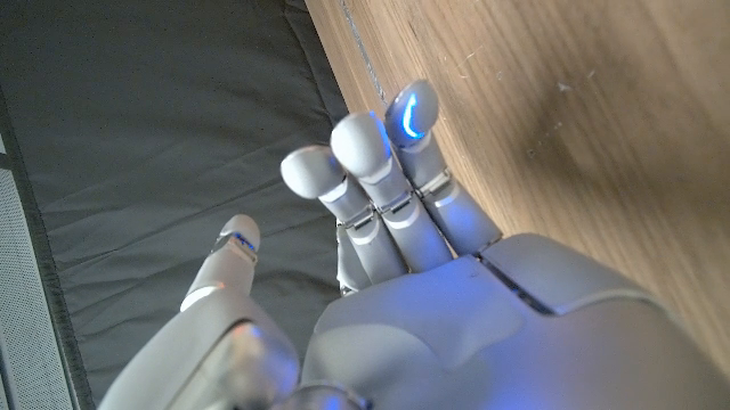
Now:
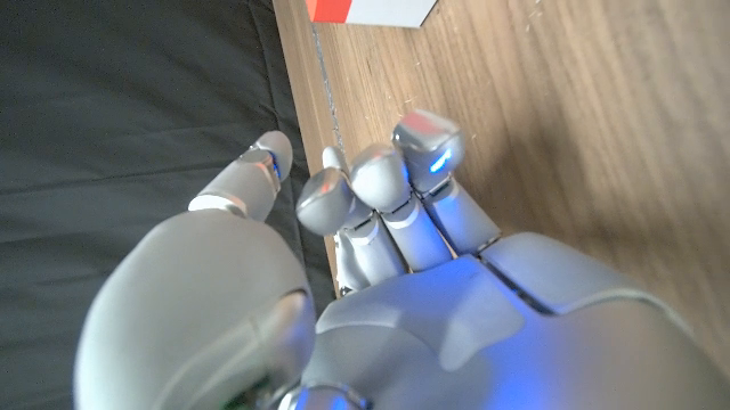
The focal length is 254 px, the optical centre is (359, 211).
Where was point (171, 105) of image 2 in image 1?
[239, 133]
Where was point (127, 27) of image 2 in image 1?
[195, 76]
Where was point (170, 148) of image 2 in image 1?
[245, 172]
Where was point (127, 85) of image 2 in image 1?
[204, 127]
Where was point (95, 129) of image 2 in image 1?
[190, 170]
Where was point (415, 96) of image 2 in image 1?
[480, 45]
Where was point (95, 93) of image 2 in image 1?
[184, 141]
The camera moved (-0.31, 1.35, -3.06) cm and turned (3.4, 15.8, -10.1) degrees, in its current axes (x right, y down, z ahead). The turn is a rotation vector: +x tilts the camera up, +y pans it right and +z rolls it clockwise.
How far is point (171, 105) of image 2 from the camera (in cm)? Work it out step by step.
Same point in image 1: (239, 133)
Lens distortion: small, but non-square pixels can throw off triangulation
Estimated depth ≈ 58.8 cm
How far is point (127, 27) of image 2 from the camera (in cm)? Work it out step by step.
Same point in image 1: (195, 76)
Lens distortion: small, but non-square pixels can throw off triangulation
Estimated depth ≈ 58.1 cm
